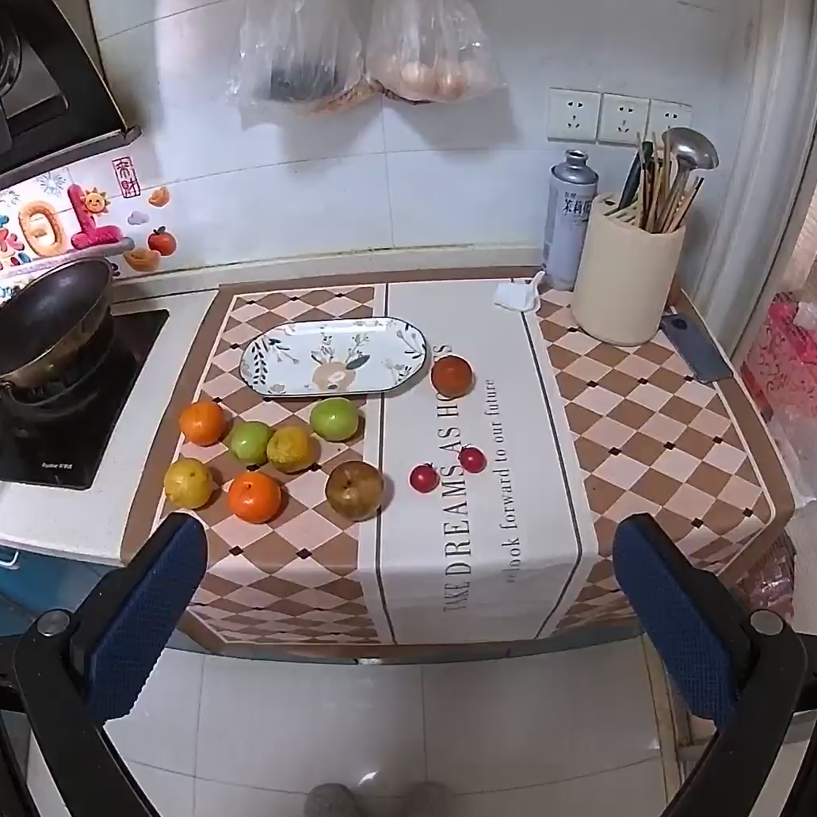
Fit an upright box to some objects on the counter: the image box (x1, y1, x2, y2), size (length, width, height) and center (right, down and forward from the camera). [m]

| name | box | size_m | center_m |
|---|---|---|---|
| brown round fruit | [325, 460, 385, 521] | [0.061, 0.049, 0.056] | [-0.060, 0.102, 0.551] |
| orange fruit | [228, 471, 282, 524] | [0.060, 0.044, 0.048] | [-0.177, 0.112, 0.556] |
| yellow fruit | [164, 457, 215, 510] | [0.058, 0.046, 0.057] | [-0.267, 0.103, 0.566] |
| yellow fruit | [267, 424, 317, 473] | [0.052, 0.043, 0.053] | [-0.139, 0.057, 0.598] |
| green fruit | [310, 397, 360, 442] | [0.057, 0.041, 0.043] | [-0.095, 0.022, 0.631] |
| orange fruit | [178, 399, 227, 446] | [0.056, 0.046, 0.048] | [-0.280, 0.030, 0.635] |
| brown round fruit | [430, 355, 474, 399] | [0.047, 0.036, 0.045] | [0.060, -0.036, 0.667] |

